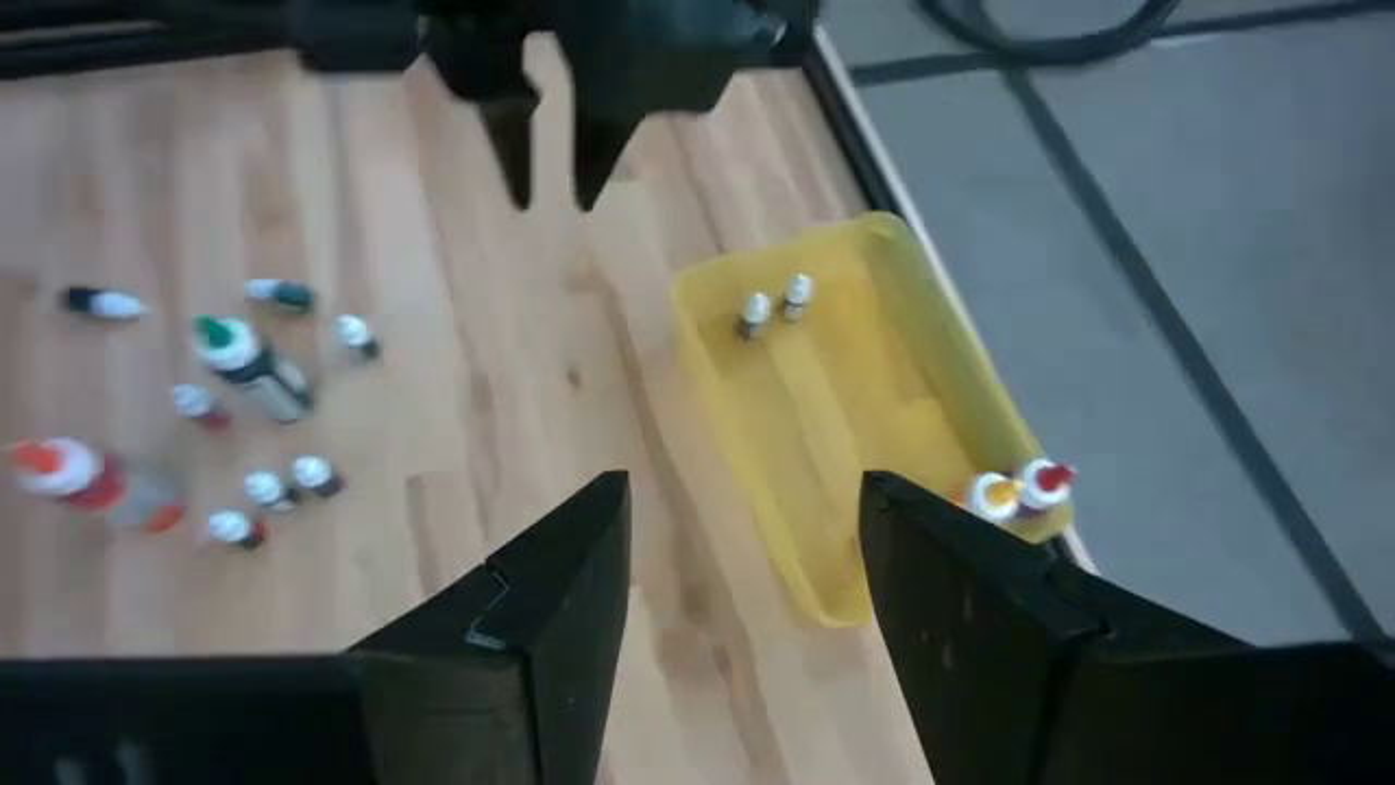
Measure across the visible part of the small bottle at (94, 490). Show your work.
True size ≈ 3.3 cm
Opposite edges: (86, 512), (109, 455)
Size in the image = √((109 − 86)² + (512 − 455)²) = 61 px
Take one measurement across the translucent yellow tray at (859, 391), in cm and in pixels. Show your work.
True size ≈ 20.3 cm
Opposite edges: (732, 468), (976, 338)
Size in the image = √((976 − 732)² + (468 − 338)²) = 276 px
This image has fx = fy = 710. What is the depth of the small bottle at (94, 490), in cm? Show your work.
Distance = focal length × true size / size in the image = 710 × 3.3 / 61 = 38.4 cm
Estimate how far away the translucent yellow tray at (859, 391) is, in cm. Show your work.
Distance = focal length × true size / size in the image = 710 × 20.3 / 276 = 52.2 cm
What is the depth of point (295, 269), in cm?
52.9
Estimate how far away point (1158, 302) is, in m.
1.687
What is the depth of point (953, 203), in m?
1.740
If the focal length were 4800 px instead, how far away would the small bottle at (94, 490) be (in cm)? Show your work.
Distance = focal length × true size / size in the image = 4800 × 3.3 / 61 = 259.7 cm
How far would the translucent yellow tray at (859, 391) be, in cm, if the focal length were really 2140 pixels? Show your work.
Distance = focal length × true size / size in the image = 2140 × 20.3 / 276 = 157.4 cm
